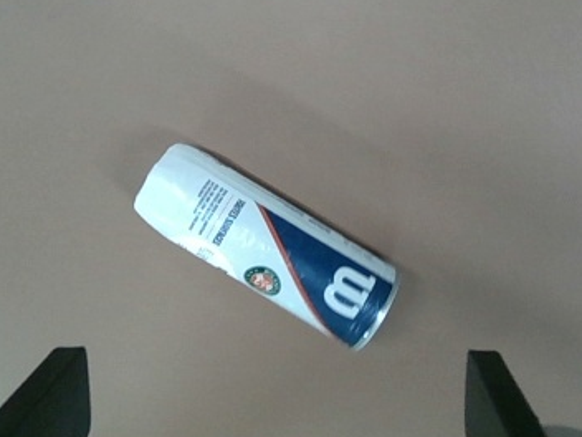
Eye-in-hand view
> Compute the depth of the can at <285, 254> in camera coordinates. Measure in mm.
The z-distance from the camera to the can at <285, 254> is 487 mm.
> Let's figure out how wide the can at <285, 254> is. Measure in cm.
To grasp the can at <285, 254>, the gripper must open about 7.1 cm.
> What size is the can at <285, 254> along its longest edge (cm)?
The true length of the can at <285, 254>, not its pixel size, is 21.2 cm.
